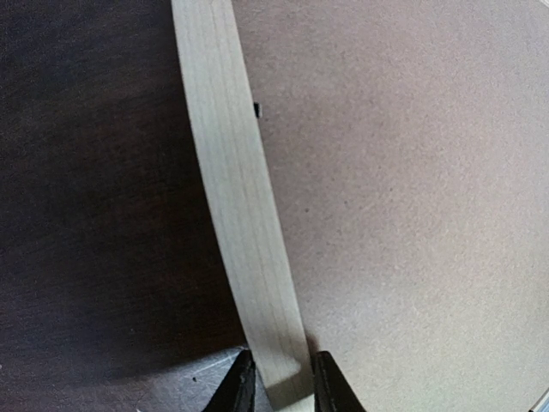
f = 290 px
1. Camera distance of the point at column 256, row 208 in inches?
3.4 inches
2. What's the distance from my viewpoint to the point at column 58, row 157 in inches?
3.2 inches
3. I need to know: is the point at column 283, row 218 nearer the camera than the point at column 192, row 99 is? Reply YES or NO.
NO
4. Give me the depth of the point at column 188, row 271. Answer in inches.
3.9 inches
